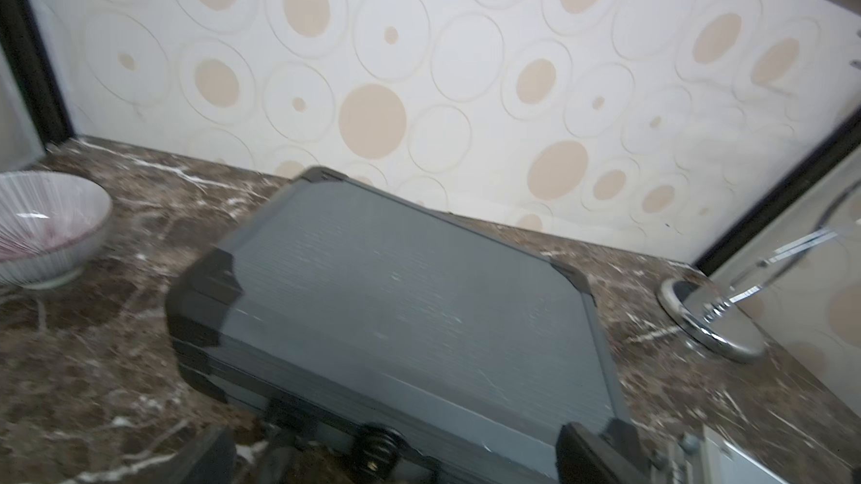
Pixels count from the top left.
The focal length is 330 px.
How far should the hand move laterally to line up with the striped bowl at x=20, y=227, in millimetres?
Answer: 333 millimetres left or so.
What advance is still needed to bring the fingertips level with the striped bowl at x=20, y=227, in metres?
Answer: Around 0.208 metres to go.
